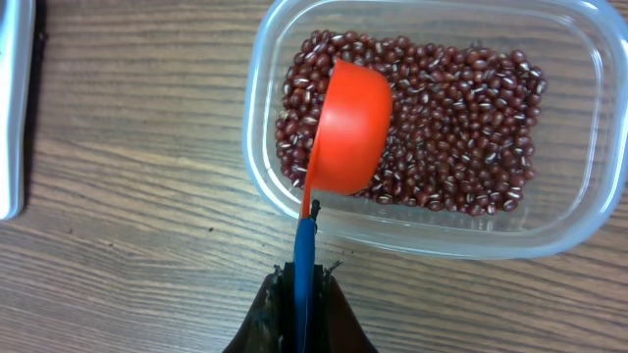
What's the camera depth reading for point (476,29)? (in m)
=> 0.201 metres
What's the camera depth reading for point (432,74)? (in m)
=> 0.174 metres
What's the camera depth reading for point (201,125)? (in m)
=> 0.221 metres
